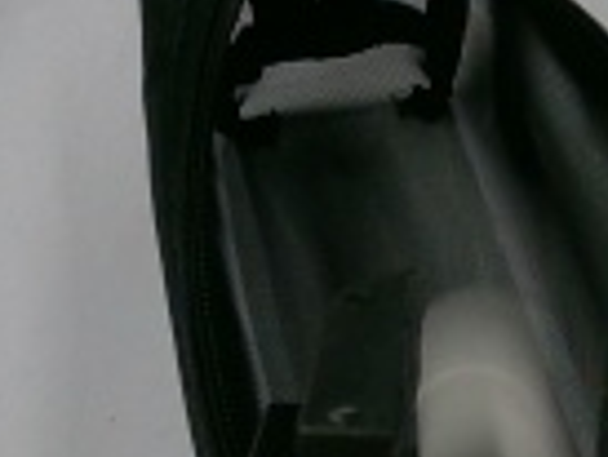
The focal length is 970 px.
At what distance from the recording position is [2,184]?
233 mm

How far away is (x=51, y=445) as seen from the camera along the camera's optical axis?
0.20 meters

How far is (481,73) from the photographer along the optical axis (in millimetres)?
216

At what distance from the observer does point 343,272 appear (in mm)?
211

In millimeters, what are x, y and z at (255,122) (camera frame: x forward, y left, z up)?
(235, 11, 25)

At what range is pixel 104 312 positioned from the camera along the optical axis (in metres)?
0.21

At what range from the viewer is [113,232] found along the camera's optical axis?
223 millimetres

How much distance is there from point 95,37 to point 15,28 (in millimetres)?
21

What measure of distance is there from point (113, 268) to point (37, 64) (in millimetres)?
66

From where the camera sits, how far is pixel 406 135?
23.1cm

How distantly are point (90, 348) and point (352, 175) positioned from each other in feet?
0.23

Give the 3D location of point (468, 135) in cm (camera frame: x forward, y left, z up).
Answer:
(22.7, -3.9, 2.2)

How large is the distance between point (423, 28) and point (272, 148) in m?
0.04

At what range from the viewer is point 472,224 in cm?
21.5

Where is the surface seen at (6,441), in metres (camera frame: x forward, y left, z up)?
(0.197, 0.058, -0.042)

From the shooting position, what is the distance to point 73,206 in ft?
0.75
